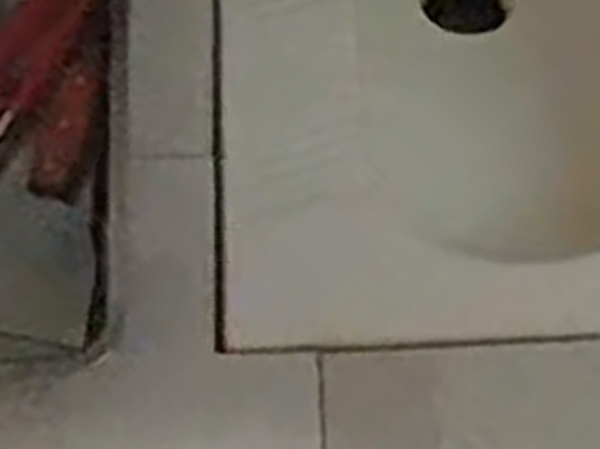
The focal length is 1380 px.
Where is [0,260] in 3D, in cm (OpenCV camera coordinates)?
(-18.6, 2.2, 88.0)

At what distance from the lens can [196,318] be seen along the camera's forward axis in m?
0.898

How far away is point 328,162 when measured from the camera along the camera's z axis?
985 millimetres

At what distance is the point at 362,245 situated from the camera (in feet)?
3.081

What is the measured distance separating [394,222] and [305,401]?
15.0 cm

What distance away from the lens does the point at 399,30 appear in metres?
1.104

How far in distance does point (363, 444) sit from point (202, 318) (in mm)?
133

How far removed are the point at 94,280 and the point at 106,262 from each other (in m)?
0.014

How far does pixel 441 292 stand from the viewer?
0.919 metres

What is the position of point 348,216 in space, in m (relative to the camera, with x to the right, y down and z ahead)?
(0.034, -0.005, 0.954)

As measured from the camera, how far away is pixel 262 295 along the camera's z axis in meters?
0.910

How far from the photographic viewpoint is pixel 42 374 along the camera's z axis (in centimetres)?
86.2

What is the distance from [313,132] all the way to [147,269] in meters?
0.175

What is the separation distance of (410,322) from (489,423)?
0.087 m

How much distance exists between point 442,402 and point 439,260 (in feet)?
0.356

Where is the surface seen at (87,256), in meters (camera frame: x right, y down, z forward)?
(-0.136, 0.020, 0.899)

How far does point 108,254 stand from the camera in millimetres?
902

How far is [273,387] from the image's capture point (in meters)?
0.879
